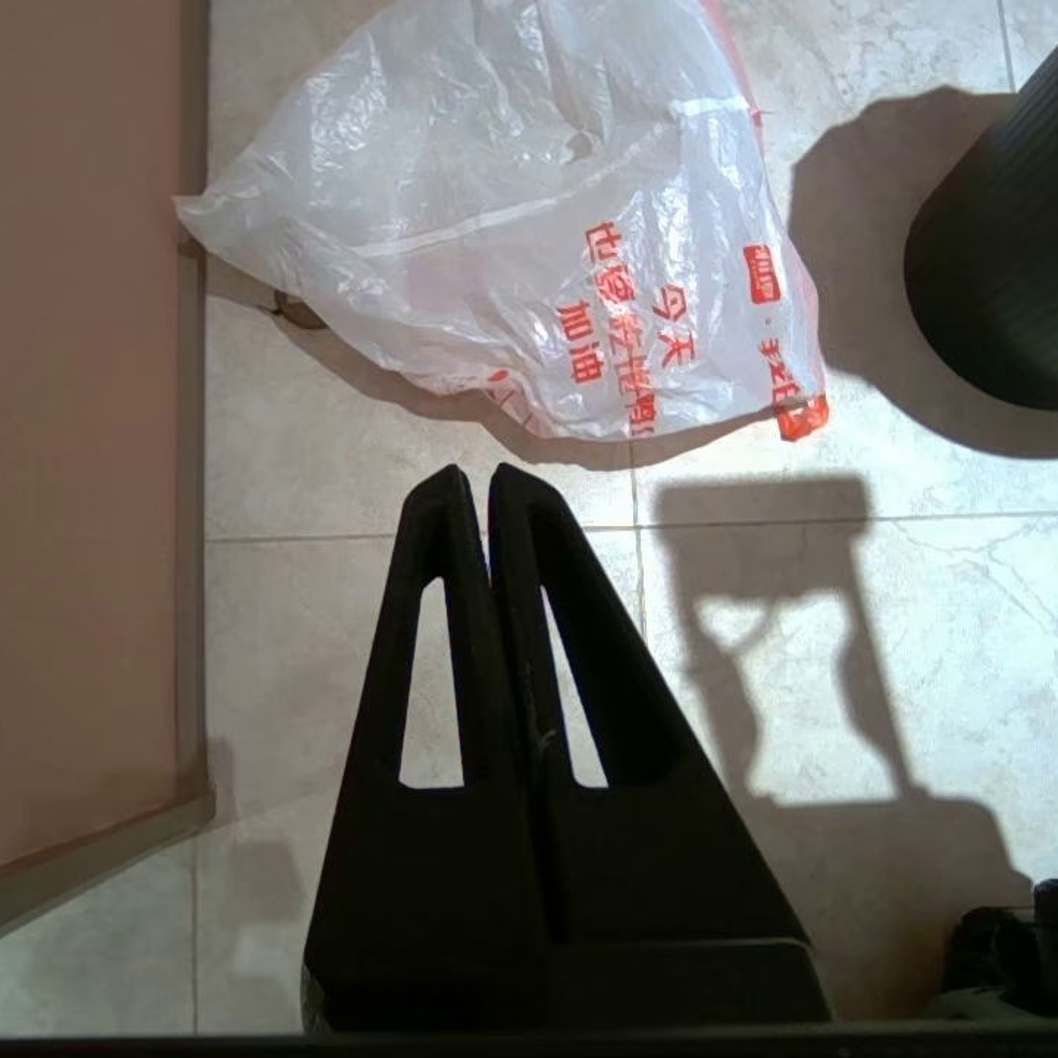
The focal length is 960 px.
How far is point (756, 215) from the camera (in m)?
0.593
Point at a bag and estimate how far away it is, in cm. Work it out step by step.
Location: (494, 193)
Endpoints: (182, 219), (779, 219)
Span in pixels = 779 - 182 = 597 px
Physical span ~ 38.0 cm
Depth = focal length * physical span / span in pixels = 960 * 38.0 / 597 = 61.1 cm
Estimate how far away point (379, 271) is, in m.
0.634
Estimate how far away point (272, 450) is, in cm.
68.8
